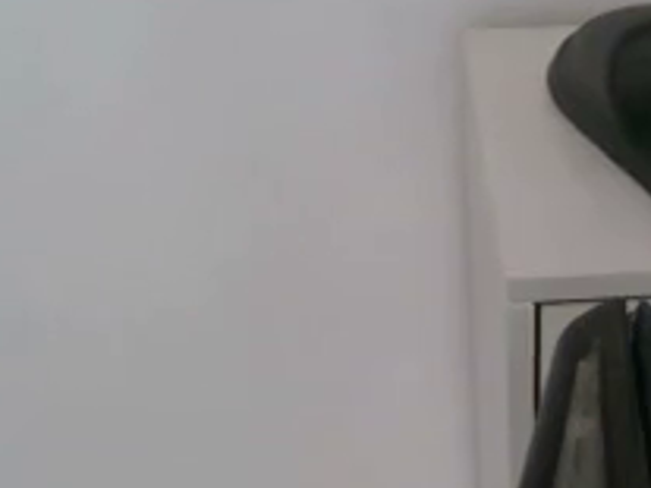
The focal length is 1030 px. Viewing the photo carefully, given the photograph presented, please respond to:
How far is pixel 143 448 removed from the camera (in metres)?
0.575

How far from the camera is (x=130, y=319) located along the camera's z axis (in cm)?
54.3

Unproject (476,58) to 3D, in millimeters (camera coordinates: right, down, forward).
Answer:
(62, -74, 420)

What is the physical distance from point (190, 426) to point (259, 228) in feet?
0.405

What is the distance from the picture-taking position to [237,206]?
1.681 ft

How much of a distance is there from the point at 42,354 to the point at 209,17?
19.4cm

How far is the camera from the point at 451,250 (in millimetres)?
513

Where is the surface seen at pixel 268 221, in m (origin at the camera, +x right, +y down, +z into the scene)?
(-0.025, -0.010, 0.515)

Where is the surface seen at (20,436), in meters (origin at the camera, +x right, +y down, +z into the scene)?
(-0.157, 0.103, 0.576)

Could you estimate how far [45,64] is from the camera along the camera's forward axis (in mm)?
491

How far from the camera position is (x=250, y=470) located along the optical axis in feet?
1.894

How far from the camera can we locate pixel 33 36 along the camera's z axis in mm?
486

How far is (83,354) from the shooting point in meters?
0.552

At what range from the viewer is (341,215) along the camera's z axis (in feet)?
1.676
